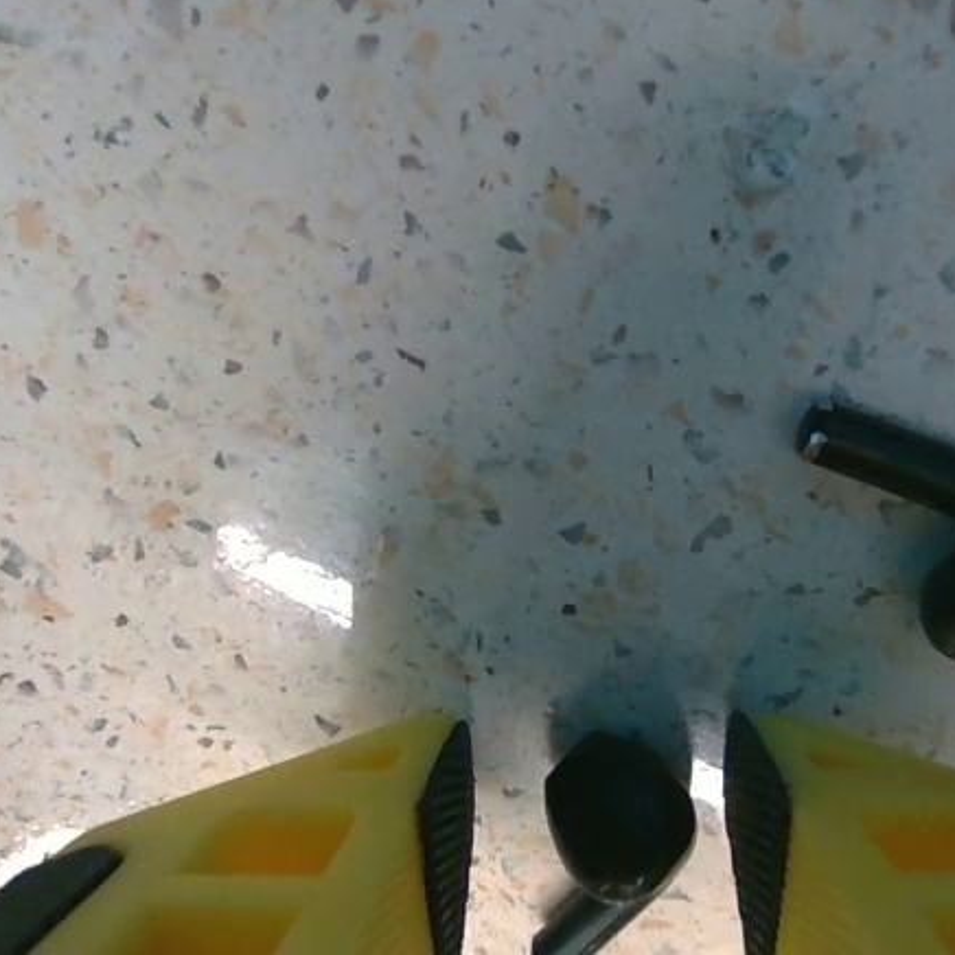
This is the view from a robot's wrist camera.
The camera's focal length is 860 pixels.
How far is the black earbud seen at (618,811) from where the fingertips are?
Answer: roughly 0.7 cm
